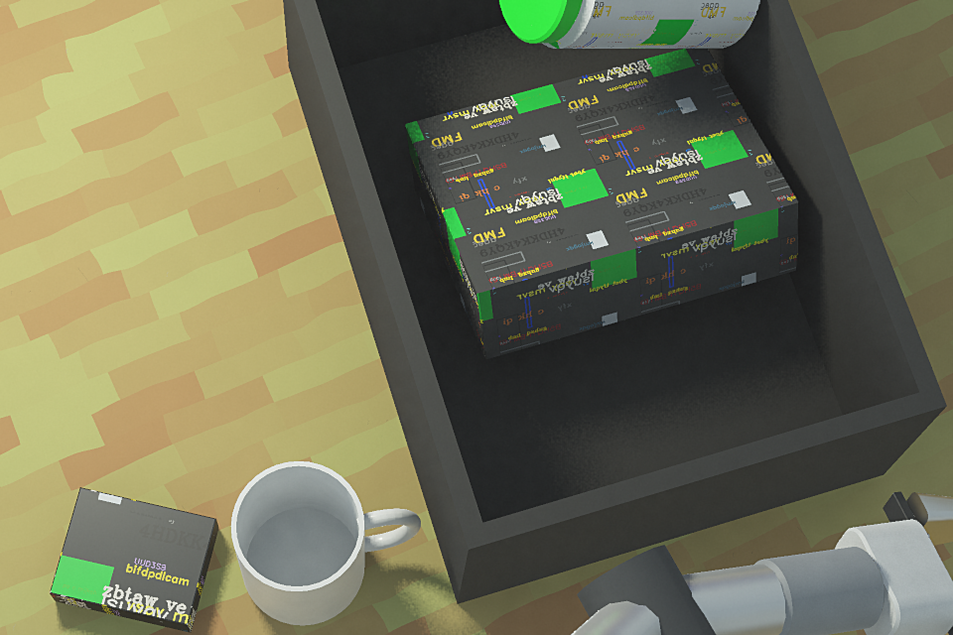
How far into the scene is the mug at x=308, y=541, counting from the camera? 1.43 m.
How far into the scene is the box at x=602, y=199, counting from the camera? 1.40 m.
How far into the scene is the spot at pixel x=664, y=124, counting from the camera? 1.44 m.
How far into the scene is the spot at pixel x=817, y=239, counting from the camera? 1.42 m.
